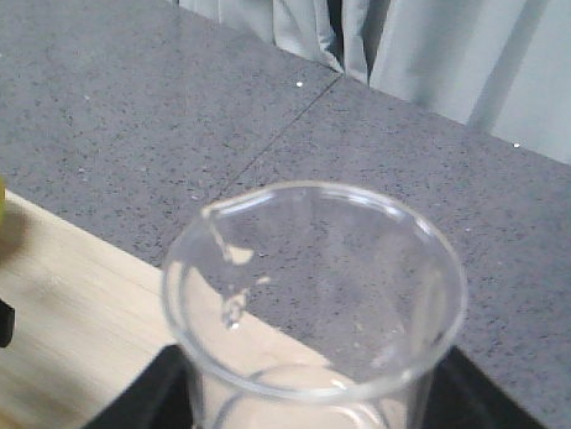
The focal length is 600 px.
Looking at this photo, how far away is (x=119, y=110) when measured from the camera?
0.51 m

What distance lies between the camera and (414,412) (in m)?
0.12

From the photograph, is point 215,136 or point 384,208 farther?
point 215,136

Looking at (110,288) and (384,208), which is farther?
(110,288)

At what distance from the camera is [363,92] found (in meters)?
0.60

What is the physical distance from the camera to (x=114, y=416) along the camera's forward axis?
0.288 ft

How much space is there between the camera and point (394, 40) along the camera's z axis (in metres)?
0.57

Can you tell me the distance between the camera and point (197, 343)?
9.9 centimetres

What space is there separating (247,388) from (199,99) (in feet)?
1.56

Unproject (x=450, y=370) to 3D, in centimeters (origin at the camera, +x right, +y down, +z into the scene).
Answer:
(2.7, 2.6, 9.9)

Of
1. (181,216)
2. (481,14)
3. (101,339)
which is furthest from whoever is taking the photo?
(481,14)

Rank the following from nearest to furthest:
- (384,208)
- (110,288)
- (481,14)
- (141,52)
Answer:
1. (384,208)
2. (110,288)
3. (481,14)
4. (141,52)

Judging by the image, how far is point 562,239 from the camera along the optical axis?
1.569 ft

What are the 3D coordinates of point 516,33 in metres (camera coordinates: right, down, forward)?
(0.213, -0.166, 0.554)

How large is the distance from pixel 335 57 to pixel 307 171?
176mm

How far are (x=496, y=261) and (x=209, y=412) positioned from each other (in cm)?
38.4

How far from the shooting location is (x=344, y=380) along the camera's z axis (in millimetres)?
147

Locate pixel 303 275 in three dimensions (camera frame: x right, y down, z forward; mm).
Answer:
(4, 13, 133)

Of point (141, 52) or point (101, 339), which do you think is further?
point (141, 52)

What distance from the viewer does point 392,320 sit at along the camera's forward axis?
13.8 centimetres

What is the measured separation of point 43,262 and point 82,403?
0.313ft

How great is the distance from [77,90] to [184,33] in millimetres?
149

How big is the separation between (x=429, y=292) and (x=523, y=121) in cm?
50.5
